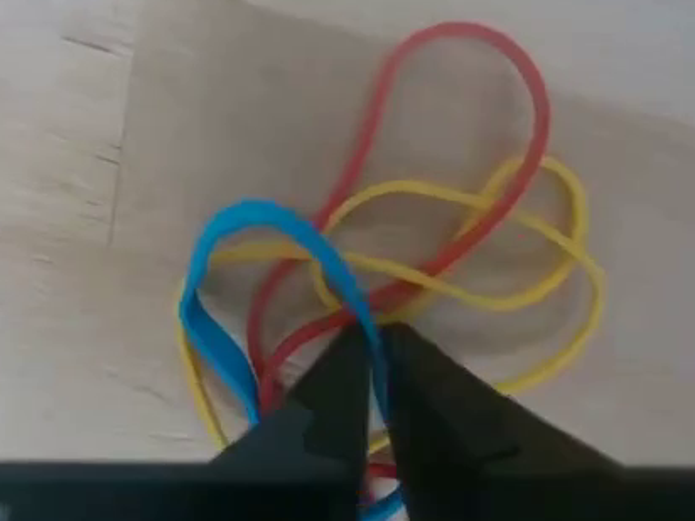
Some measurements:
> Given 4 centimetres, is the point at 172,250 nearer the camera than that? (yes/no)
no
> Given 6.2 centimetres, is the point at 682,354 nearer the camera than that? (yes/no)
no
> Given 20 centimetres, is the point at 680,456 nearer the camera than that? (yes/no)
yes
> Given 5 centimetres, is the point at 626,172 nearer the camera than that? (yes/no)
no
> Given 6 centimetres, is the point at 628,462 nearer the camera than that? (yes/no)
no
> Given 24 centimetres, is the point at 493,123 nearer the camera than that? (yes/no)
yes
